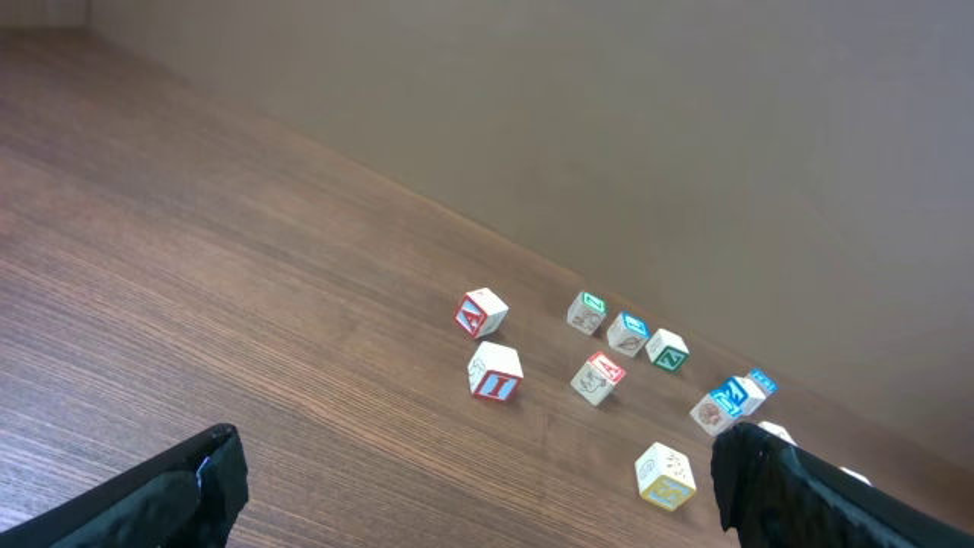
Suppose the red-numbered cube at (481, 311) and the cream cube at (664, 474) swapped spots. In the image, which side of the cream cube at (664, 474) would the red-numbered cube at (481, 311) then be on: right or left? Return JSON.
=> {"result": "right"}
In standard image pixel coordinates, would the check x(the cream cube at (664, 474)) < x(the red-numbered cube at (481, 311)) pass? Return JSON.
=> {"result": "no"}
